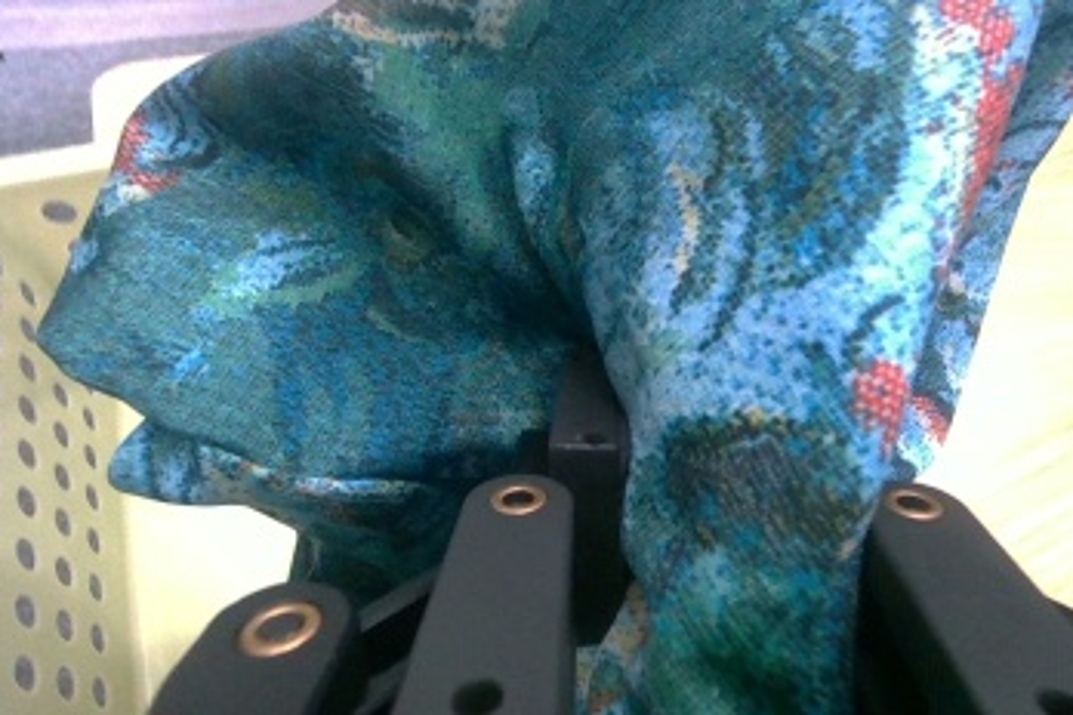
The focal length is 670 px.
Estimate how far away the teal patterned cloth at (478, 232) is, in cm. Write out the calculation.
Physical span: about 12.9 cm
Opposite edges: (140, 110), (954, 406)
Apparent span = sqrt((954 - 140)^2 + (406 - 110)^2) = 866 px
Distance from the camera = focal length * physical span / apparent span = 670 * 12.9 / 866 = 10.0 cm
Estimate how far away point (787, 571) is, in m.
0.065
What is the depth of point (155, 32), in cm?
136.0
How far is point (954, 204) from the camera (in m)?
0.067
